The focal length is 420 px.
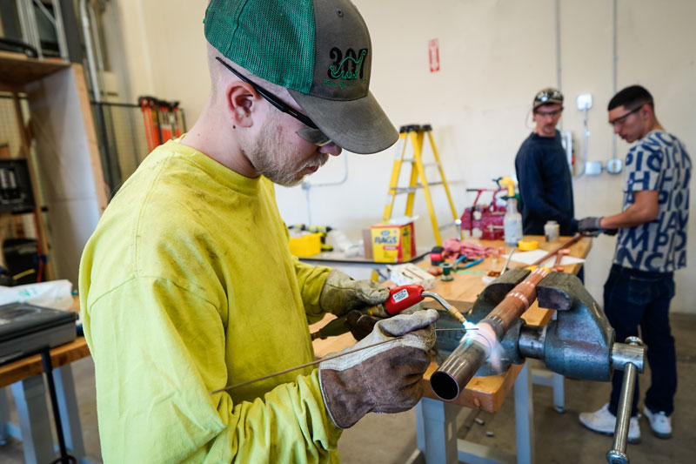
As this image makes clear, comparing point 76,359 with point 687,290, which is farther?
point 687,290

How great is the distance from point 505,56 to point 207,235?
12.0 feet

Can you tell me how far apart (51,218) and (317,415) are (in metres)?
4.01

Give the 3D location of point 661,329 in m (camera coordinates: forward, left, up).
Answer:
(1.98, -1.48, -0.46)

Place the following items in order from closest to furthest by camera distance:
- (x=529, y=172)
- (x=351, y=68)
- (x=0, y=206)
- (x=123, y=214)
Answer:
(x=123, y=214) < (x=351, y=68) < (x=529, y=172) < (x=0, y=206)

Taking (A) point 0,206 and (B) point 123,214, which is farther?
(A) point 0,206

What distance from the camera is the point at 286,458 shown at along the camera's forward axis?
2.07 feet

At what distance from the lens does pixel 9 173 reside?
10.5 ft

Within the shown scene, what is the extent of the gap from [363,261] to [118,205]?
92.4 inches

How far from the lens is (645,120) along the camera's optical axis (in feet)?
6.73

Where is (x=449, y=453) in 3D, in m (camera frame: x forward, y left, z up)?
(1.18, -0.28, -0.62)

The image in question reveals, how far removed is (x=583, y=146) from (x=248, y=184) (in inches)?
133

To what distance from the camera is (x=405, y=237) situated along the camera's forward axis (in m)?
2.86

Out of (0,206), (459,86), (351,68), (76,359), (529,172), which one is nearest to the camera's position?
(351,68)

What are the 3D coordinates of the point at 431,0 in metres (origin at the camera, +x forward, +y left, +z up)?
(3.86, -0.77, 2.12)

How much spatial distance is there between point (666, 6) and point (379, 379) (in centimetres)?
373

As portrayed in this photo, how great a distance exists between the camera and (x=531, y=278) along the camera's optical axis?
0.94m

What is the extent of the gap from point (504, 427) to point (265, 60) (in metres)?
2.21

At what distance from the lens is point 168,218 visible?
63cm

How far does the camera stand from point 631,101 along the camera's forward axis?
204cm

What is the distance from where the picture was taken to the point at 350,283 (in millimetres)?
1148

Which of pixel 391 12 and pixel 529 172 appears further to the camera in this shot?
pixel 391 12

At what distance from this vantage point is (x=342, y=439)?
89.4 inches
